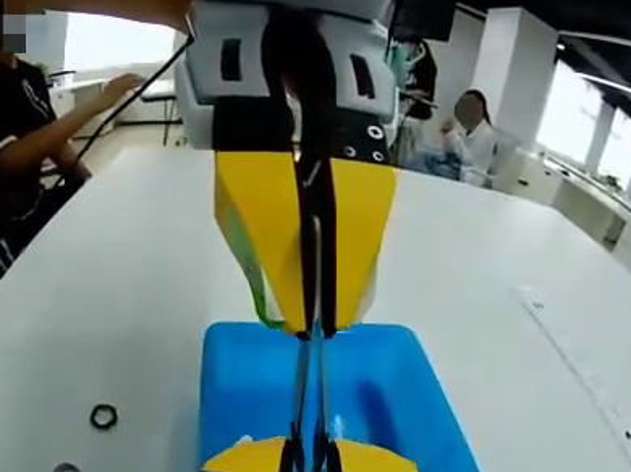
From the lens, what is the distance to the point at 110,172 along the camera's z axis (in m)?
0.487

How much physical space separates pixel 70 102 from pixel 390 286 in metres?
3.997

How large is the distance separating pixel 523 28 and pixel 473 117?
91.45 inches

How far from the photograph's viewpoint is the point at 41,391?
0.491 feet

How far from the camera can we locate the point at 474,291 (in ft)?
1.157

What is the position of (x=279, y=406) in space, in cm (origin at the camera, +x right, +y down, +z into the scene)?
(-2.2, 10.2, 18.7)

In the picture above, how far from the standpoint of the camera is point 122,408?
0.162m

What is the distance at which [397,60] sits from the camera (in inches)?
64.87

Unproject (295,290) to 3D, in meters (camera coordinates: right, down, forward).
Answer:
(-0.005, 0.013, 0.084)

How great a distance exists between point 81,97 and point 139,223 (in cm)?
386.2

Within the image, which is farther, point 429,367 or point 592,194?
point 592,194

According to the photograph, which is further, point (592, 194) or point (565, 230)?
point (592, 194)

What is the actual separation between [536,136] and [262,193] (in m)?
4.789

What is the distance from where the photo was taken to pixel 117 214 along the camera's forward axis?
1.204 feet

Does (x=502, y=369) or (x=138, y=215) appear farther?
(x=138, y=215)

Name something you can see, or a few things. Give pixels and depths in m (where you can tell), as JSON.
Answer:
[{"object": "container", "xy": [400, 393], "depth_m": 0.186}, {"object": "person", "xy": [12, 118]}]

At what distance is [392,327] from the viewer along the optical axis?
0.638 ft

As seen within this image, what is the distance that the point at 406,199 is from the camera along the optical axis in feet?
1.909
